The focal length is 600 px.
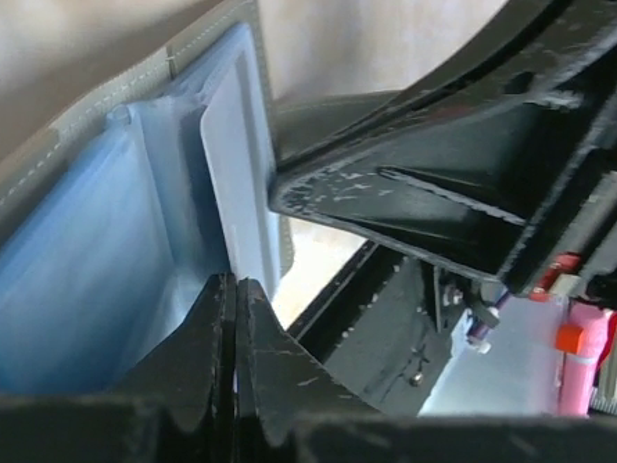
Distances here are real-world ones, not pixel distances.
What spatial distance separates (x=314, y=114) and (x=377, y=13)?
0.239ft

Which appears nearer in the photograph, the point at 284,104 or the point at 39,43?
the point at 39,43

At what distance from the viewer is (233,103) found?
0.16 metres

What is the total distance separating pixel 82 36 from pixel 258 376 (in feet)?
0.32

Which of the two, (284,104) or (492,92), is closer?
(492,92)

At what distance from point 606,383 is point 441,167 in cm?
132.0

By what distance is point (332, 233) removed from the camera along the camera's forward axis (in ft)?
0.85

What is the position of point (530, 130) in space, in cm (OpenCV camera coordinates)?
(6.4, -3.0, 18.4)

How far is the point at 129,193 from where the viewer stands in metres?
0.13

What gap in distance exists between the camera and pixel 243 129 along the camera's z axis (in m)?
0.17

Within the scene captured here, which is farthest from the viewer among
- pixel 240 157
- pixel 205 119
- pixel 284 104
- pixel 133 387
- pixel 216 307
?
pixel 284 104

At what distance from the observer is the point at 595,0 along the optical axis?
0.17 meters

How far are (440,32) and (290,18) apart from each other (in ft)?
0.45

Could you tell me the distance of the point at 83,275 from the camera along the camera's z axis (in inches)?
4.79

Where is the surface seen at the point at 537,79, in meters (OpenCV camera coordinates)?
(0.062, -0.042, 0.171)

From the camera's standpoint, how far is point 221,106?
153mm

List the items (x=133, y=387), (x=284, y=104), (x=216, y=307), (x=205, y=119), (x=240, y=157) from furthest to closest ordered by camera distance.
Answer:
1. (x=284, y=104)
2. (x=240, y=157)
3. (x=205, y=119)
4. (x=216, y=307)
5. (x=133, y=387)

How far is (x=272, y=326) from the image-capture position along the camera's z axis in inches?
4.29

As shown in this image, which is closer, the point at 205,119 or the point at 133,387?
the point at 133,387

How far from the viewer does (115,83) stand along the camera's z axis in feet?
0.46

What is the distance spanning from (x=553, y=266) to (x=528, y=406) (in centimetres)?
58.1

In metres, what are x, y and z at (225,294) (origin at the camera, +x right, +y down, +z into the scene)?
(-0.018, 0.013, 0.126)

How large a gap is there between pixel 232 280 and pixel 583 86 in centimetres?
11.2
